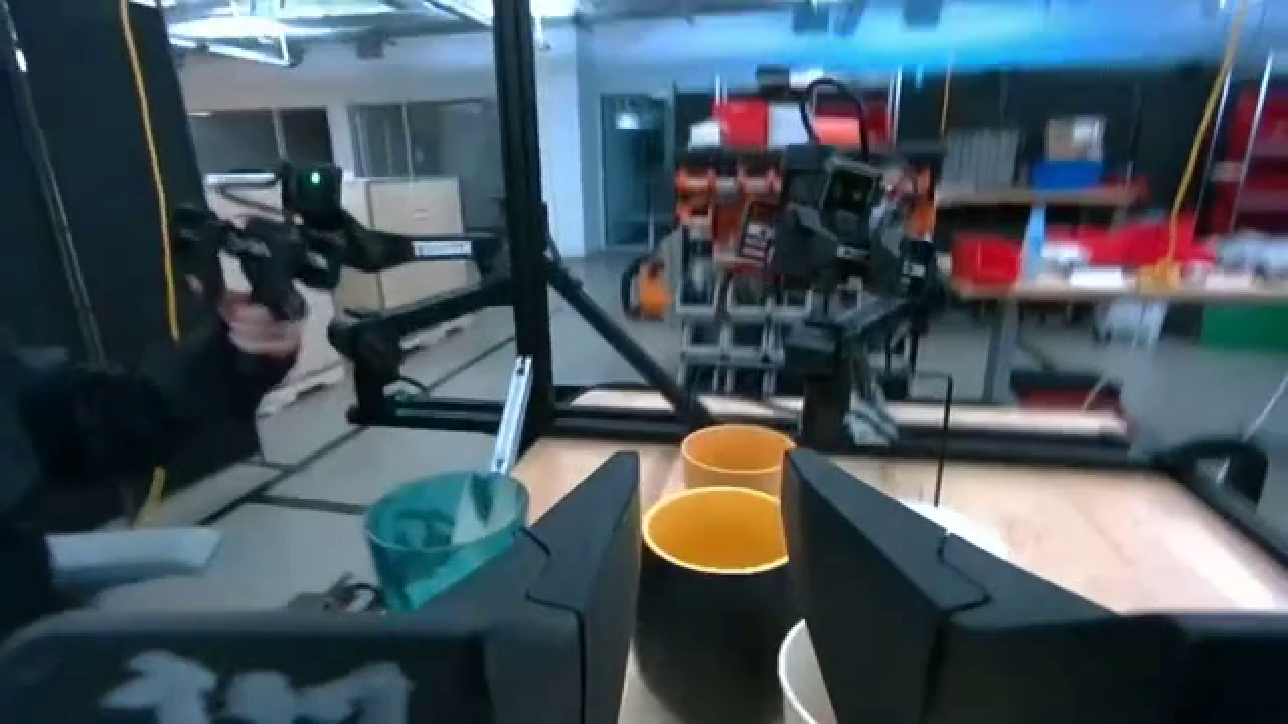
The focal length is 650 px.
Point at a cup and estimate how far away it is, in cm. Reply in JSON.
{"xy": [449, 519], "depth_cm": 38.0}
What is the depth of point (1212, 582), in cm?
51.8
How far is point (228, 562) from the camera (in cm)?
200.4
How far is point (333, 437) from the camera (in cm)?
291.6
